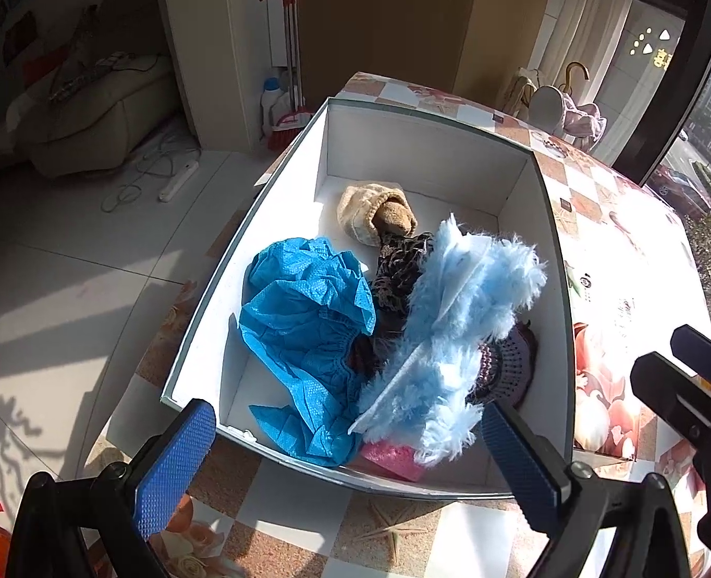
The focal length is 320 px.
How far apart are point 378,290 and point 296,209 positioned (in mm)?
112

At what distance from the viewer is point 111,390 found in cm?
69.1

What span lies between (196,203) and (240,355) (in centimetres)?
105.4

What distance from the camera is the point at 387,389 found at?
0.15m

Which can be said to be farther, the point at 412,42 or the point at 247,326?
the point at 412,42

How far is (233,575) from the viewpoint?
14.0 cm

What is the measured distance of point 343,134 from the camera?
29.8cm

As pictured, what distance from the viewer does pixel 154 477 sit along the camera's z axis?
0.198 ft

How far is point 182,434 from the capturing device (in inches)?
3.13

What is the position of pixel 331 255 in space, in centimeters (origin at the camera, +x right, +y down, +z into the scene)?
(-1.5, -2.1, 20.4)

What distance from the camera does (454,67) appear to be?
31.95 inches

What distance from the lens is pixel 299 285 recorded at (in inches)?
6.84

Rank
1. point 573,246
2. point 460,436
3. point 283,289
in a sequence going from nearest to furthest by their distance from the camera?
1. point 460,436
2. point 283,289
3. point 573,246

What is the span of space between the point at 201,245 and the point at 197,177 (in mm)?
380

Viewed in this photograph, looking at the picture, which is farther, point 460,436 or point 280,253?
point 280,253

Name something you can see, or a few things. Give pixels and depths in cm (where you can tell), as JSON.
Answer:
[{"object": "red-handled broom", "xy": [293, 59], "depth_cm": 95.6}, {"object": "crumpled blue cover", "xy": [304, 341], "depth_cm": 19.2}, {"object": "leopard-print cloth", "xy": [403, 268], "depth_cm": 21.0}, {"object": "white open box", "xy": [554, 289], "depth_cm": 18.7}, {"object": "cream sofa", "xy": [90, 117]}]

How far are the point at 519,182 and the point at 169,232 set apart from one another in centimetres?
108.4

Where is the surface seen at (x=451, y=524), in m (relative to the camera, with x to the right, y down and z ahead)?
(0.070, 0.165, 0.176)
